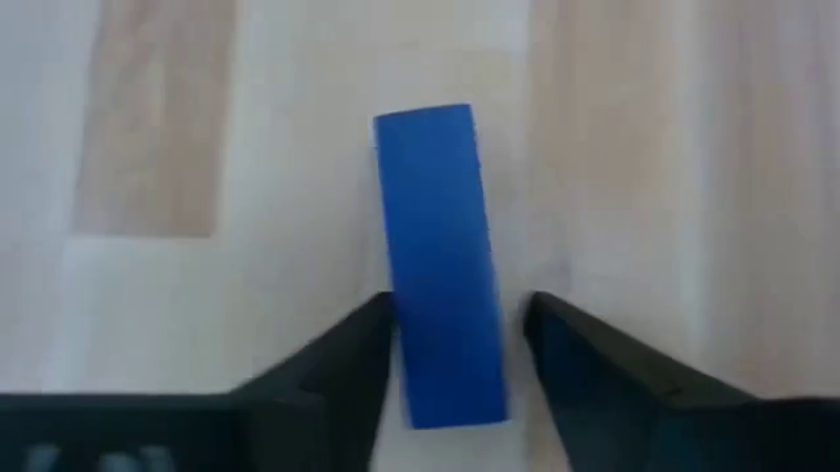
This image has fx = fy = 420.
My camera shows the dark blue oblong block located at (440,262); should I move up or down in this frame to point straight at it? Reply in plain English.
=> To point straight at the dark blue oblong block located at (440,262), the robot's hand shifts in its camera picture up.
